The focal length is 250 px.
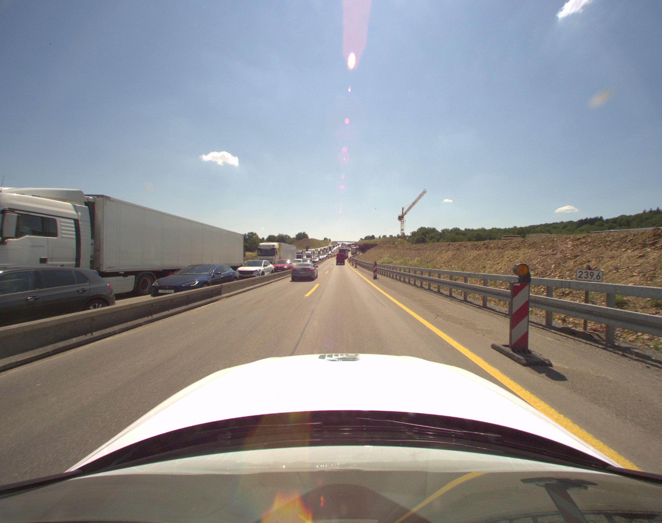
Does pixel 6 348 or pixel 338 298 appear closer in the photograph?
pixel 6 348

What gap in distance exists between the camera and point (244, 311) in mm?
7532

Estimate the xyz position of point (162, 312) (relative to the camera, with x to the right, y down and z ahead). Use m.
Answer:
(-4.67, 1.40, 6.70)

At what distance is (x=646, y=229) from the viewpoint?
11.8 metres

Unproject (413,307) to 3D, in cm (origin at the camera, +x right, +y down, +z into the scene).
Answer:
(257, 153, 813)

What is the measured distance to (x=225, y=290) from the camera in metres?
10.4

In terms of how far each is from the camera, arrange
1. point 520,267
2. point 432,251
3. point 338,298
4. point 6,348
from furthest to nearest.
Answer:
point 432,251, point 520,267, point 338,298, point 6,348

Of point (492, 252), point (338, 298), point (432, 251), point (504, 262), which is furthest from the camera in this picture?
point (432, 251)

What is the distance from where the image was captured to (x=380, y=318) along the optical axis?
21.5 feet

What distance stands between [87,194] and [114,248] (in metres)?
2.02

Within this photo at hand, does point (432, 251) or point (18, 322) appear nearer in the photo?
point (18, 322)

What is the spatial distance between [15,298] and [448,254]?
31.4 m

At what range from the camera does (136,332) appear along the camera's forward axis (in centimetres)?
549

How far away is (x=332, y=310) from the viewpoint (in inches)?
301

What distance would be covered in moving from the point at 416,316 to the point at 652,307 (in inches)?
327

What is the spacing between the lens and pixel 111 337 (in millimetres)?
5078

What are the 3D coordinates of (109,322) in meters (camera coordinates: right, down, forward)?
(-4.68, 1.27, 5.12)

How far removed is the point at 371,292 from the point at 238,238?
46.7 feet

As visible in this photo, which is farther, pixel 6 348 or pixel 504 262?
pixel 504 262

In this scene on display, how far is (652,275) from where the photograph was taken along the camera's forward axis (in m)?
9.25

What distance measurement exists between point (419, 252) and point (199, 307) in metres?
36.7

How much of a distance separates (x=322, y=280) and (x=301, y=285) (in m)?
3.58

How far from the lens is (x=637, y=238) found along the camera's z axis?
11.4 metres
